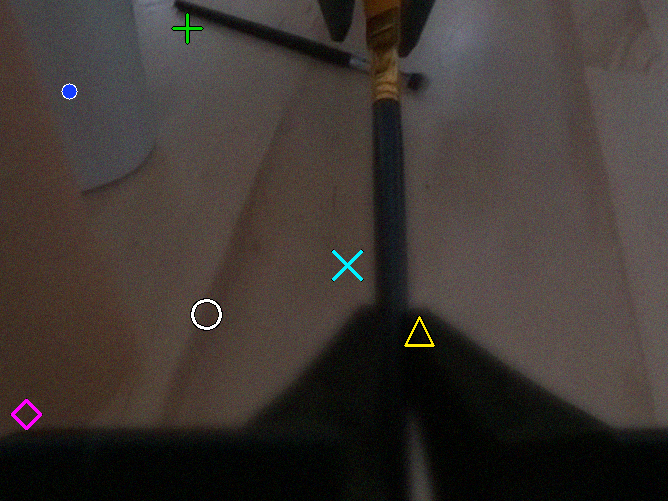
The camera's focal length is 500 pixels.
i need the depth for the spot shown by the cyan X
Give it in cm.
16.8

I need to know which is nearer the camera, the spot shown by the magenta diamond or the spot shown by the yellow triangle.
spot shown by the yellow triangle

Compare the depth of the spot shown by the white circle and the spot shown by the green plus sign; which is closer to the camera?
spot shown by the white circle

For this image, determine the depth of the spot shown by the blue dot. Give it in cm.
15.2

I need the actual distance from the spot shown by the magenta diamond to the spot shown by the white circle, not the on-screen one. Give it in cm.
5.2

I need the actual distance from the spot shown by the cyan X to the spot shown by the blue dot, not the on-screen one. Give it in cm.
10.1

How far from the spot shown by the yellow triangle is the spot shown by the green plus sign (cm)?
22.5

